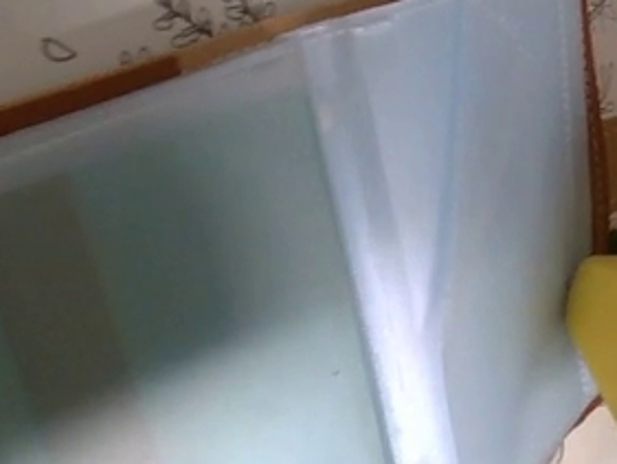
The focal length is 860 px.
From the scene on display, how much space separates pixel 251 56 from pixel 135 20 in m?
0.016

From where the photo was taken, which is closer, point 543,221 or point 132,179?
point 132,179

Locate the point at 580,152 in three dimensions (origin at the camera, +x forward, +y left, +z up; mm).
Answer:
(172, -54, 16)

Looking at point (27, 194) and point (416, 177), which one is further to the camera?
point (416, 177)

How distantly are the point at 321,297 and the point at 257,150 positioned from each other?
2.4 cm

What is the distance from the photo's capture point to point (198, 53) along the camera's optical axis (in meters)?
0.115

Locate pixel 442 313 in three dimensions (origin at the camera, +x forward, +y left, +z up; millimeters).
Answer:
(145, -23, -14)

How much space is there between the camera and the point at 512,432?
0.168m

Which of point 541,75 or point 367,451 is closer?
point 367,451

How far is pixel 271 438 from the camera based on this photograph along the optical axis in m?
0.121

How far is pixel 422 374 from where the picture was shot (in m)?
0.144

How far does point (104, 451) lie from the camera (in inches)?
4.05

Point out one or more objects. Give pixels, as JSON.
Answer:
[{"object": "darker band", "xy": [88, 379]}]

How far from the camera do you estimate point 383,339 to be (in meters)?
0.136

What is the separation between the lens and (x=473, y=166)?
14.6 cm

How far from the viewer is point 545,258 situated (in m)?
0.168

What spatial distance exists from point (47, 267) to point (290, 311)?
3.8 centimetres

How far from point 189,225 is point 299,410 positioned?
0.112 feet
